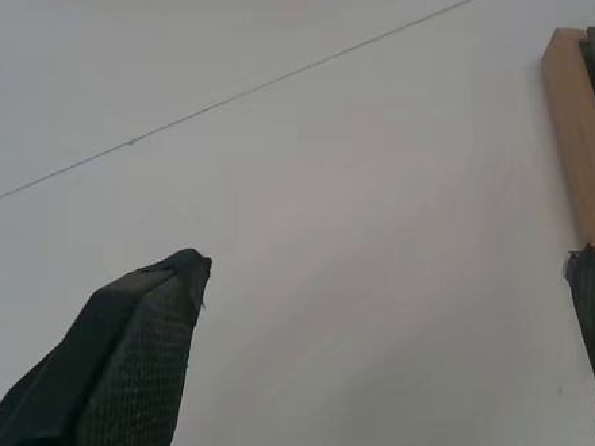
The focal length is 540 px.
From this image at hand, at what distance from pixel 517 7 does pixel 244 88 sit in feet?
0.534

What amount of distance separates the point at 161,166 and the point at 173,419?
0.536 feet

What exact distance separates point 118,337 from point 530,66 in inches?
10.17

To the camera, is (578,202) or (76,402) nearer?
(76,402)

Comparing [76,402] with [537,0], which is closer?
[76,402]

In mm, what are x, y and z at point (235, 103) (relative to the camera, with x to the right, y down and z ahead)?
(-28, -56, 254)

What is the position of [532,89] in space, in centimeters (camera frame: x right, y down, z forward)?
(11.6, -6.6, 25.5)

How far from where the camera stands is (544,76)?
0.845ft

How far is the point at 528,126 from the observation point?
242mm

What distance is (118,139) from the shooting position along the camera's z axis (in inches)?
9.54

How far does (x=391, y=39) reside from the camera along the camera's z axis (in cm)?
27.6

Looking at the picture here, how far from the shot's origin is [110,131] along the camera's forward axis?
245 millimetres

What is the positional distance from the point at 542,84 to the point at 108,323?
250 millimetres

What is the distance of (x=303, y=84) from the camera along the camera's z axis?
10.22 inches

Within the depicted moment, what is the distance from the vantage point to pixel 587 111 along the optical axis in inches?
8.47

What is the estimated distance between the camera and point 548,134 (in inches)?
9.40

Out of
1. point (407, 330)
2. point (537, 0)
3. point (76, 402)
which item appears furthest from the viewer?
point (537, 0)

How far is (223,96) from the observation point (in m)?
0.256

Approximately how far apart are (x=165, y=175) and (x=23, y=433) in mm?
182

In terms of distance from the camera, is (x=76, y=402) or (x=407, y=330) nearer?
(x=76, y=402)

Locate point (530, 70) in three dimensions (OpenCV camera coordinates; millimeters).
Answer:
(119, -78, 262)

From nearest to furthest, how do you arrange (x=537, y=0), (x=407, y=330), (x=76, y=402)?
(x=76, y=402) → (x=407, y=330) → (x=537, y=0)

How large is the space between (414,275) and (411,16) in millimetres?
158
